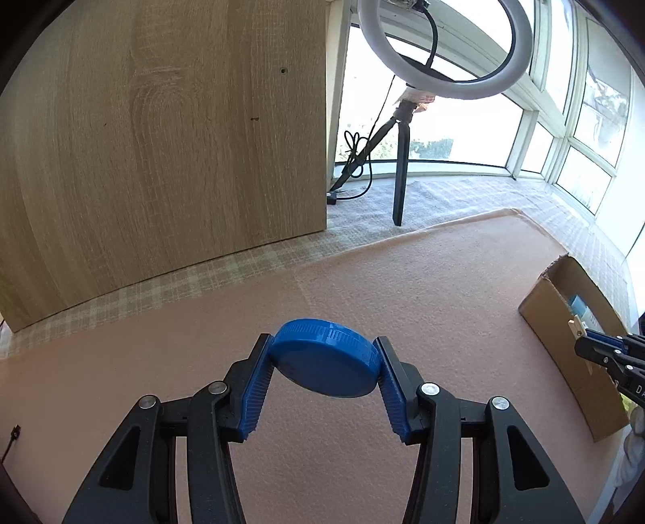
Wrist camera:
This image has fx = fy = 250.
Operator: What is the depth value of the blue round lid near (325, 357), in cm? Round it. Don't use digits.
Robot: nine centimetres
Operator: For my depth test, please say which of point (243, 157) and point (373, 254) is the farther object.
Robot: point (373, 254)
Operator: how far away is point (378, 205) from the camera in this shot
Give it in cm. Round it. Don't use digits.
Robot: forty centimetres
Operator: From where this photo was taken, how far away is point (175, 314), in cm? Round it. Don't use digits.
Robot: twenty-two centimetres
